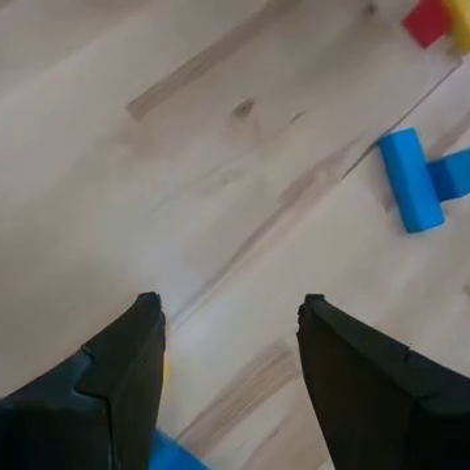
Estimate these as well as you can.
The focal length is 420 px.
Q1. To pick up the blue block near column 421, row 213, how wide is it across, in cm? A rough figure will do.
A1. 3 centimetres

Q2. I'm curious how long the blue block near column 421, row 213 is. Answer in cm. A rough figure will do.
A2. 7 centimetres

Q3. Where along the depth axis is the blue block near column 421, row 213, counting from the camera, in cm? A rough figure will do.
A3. 31 centimetres

